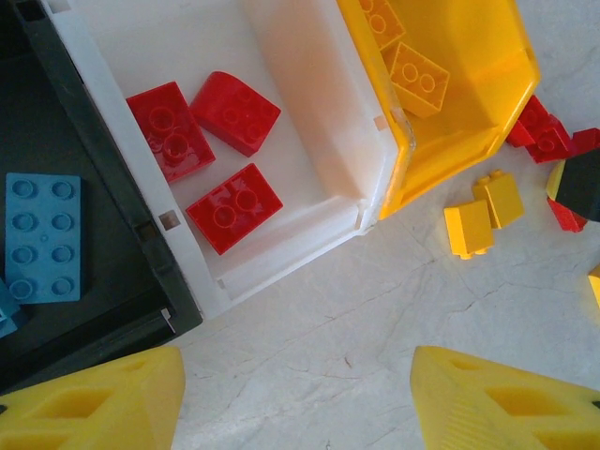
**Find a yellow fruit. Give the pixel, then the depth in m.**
I can't see the yellow fruit here.

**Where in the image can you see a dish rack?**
I don't see the dish rack anywhere in the frame.

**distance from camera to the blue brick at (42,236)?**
0.18 metres

